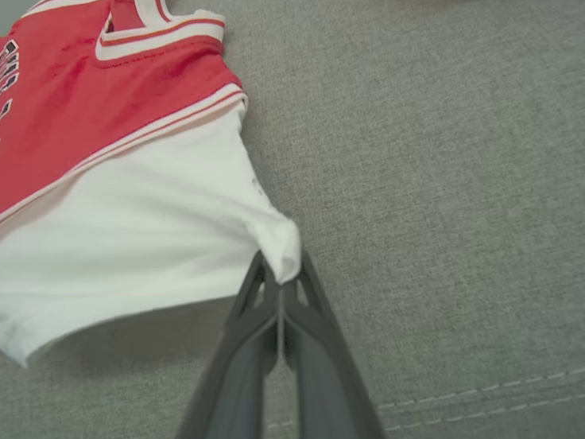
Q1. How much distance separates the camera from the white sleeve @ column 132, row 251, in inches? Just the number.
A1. 5.9

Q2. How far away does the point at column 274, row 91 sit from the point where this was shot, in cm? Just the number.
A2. 19.2

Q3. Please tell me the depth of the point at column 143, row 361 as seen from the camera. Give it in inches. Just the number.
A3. 5.7

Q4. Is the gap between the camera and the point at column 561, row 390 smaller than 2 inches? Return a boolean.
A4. False

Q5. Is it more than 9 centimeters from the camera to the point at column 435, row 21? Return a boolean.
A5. True

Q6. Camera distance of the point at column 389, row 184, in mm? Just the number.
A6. 151

